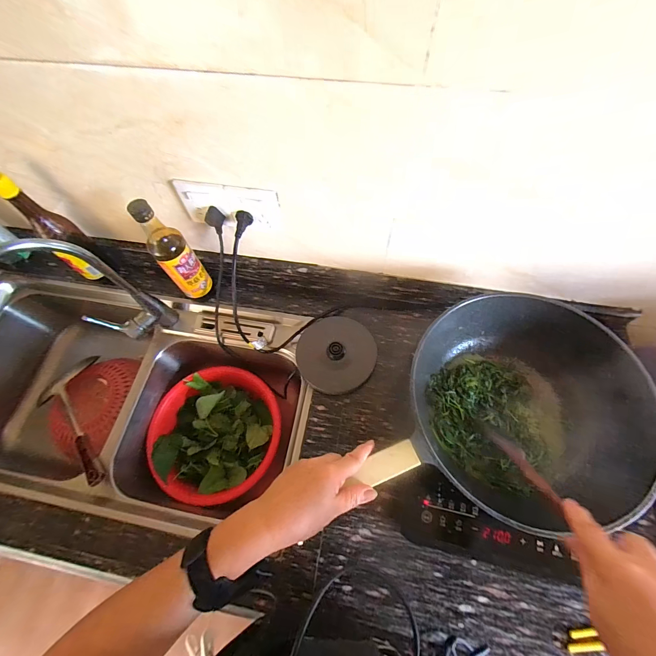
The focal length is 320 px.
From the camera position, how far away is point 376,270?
2.091ft

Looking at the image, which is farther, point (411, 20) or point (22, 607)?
point (22, 607)

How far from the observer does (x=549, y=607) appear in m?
0.460

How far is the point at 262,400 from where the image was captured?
762 mm

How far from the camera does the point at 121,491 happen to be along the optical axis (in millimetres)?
610

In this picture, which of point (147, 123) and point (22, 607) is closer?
point (147, 123)

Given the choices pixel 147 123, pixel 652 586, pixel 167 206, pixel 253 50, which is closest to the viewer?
pixel 652 586

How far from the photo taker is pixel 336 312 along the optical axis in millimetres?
675

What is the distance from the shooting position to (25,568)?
113.4 cm

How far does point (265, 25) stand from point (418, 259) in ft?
1.301

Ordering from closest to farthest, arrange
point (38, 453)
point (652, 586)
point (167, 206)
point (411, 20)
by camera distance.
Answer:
point (652, 586), point (411, 20), point (167, 206), point (38, 453)

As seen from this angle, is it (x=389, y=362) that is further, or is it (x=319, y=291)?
(x=319, y=291)

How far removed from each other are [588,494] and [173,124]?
763 millimetres

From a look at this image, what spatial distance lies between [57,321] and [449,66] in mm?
1107

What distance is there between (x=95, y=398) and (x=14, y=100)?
597 mm

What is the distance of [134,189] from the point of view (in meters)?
0.578

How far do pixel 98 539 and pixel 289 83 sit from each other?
731 mm

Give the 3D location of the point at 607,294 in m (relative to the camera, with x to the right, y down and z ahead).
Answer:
(0.501, -0.060, 0.569)

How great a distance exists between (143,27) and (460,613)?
2.793 feet

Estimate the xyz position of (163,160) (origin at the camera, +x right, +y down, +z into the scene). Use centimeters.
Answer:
(-25.7, -26.2, 49.5)

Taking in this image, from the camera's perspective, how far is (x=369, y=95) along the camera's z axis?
1.161 ft

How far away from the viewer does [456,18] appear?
0.284 meters

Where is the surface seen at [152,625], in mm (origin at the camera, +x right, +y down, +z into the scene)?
(-157, 267, 283)
